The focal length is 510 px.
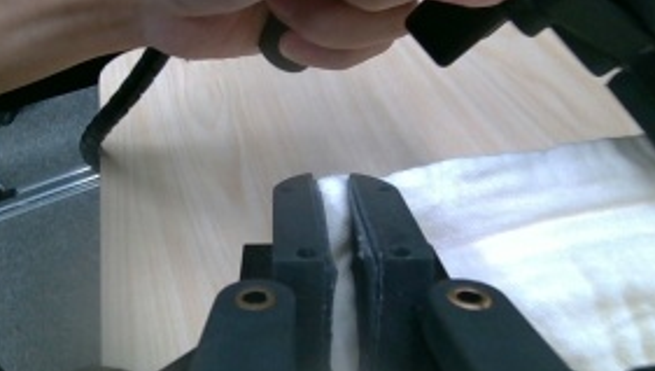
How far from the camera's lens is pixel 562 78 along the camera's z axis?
0.28 m

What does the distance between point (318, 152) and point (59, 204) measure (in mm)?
1149

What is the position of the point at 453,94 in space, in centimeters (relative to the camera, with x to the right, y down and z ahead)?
(6.7, -4.9, 28.0)

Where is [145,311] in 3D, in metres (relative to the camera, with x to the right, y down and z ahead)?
(-0.078, 0.054, 0.212)

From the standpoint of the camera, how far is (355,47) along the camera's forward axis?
0.17 metres

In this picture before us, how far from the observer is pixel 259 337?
6.1 centimetres

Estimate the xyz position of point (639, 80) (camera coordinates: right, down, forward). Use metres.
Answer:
(0.075, -0.025, 0.128)

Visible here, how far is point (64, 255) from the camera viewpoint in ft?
3.60

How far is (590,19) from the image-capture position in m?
0.12

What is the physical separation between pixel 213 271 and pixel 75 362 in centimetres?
87.6

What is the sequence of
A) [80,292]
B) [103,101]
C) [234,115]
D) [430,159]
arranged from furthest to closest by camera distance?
[80,292] → [103,101] → [234,115] → [430,159]

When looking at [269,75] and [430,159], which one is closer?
[430,159]

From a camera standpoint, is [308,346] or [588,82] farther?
[588,82]

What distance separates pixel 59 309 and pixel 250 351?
3.681 ft

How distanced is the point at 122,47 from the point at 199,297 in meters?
0.11

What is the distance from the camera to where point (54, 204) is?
47.44 inches

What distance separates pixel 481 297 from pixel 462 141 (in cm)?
19.4

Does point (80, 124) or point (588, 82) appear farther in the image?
point (80, 124)

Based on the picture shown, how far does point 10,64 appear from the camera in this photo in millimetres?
175

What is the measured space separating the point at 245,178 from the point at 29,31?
120 mm

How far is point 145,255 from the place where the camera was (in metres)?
0.23

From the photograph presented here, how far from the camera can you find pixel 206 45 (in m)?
0.18

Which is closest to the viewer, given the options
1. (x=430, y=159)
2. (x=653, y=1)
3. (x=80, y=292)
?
(x=653, y=1)
